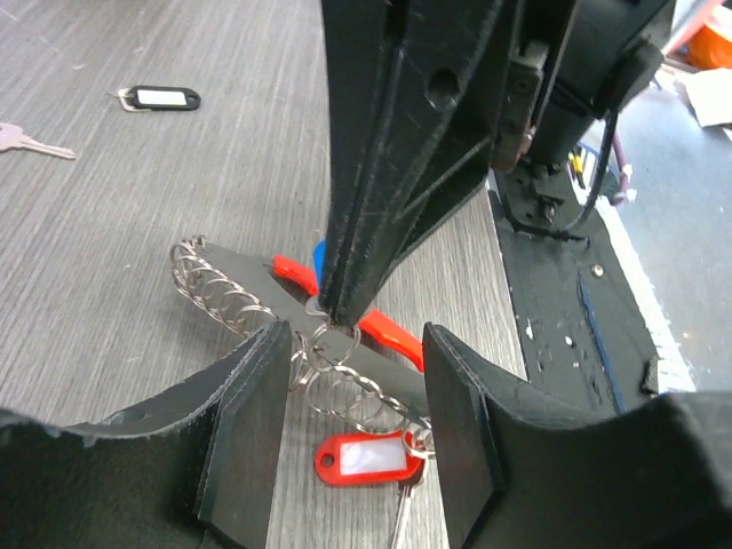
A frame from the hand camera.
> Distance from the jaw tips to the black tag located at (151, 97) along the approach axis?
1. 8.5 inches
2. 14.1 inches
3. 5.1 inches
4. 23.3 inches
1
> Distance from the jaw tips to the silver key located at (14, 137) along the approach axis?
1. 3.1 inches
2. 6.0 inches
2
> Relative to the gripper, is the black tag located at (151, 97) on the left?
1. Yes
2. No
1
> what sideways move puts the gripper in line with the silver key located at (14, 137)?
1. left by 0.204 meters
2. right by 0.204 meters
1
